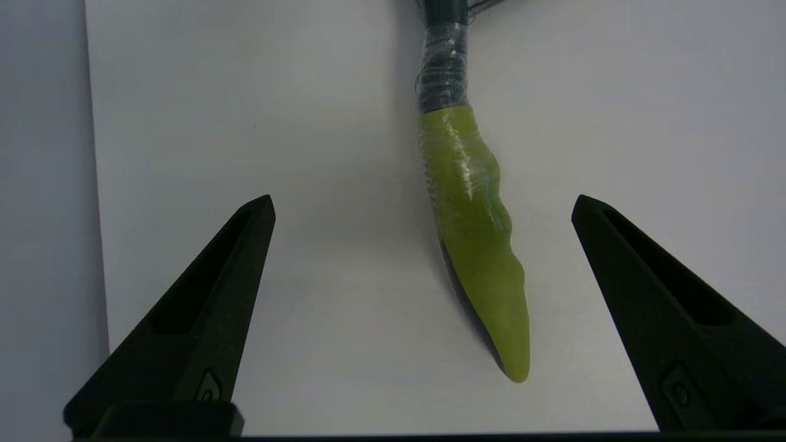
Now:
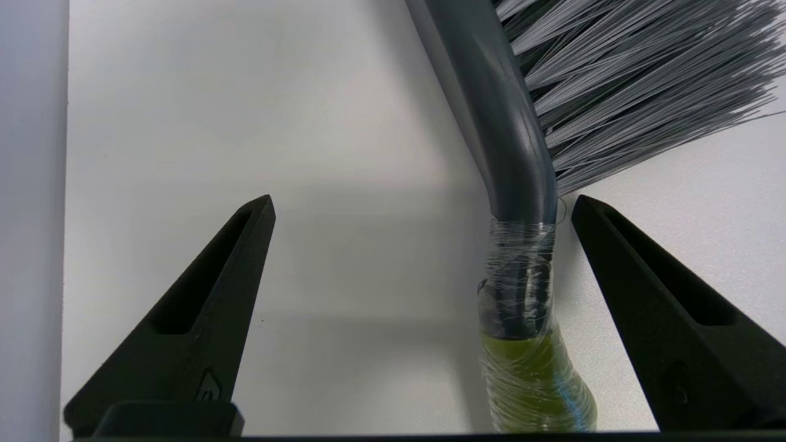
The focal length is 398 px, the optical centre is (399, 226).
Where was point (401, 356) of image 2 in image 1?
[364, 166]
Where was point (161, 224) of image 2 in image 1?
[169, 70]
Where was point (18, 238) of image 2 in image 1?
[54, 78]
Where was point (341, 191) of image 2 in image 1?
[314, 36]
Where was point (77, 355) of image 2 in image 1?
[108, 181]
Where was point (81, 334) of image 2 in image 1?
[110, 164]
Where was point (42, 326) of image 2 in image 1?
[79, 157]
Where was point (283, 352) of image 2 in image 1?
[273, 168]
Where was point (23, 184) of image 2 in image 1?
[53, 32]
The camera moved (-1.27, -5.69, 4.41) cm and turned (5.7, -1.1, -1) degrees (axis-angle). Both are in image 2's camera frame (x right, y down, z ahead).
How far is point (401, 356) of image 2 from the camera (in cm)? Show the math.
Same point in image 1: (364, 166)
Lens distortion: small
Without the rotation = (364, 166) rotated by (-5.7, 1.1, 1) degrees = (373, 206)
Shift in y = 206 - 356 = -150 px
Pixels from centre = 206 - 226 = -20 px
Depth = (focal length × move down - pixels from centre × move ahead) / shift = (398 × (-5.69) - (-20) × 4.41) / (-150) = (-2264.62 - (-88.2)) / (-150) = -2176.42 / (-150) = 14.5 cm
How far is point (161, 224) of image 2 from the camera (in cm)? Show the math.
Same point in image 1: (169, 70)
Lens distortion: small
Without the rotation = (169, 70) rotated by (-5.7, 1.1, 1) degrees = (189, 112)
Shift in y = 112 - 224 = -112 px
Pixels from centre = 112 - 226 = -114 px
Depth = (focal length × move down - pixels from centre × move ahead) / shift = (398 × (-5.69) - (-114) × 4.41) / (-112) = (-2264.62 - (-502.74)) / (-112) = -1761.88 / (-112) = 15.7 cm
